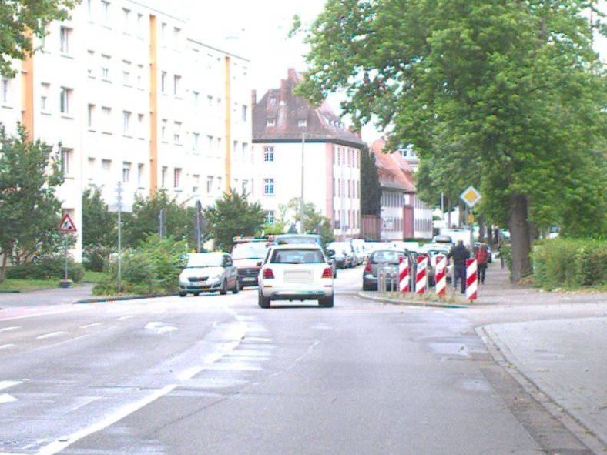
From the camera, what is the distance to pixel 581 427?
83.7ft

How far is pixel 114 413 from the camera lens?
1036 inches

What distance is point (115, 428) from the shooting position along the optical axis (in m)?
23.7

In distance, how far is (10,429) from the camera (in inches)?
917
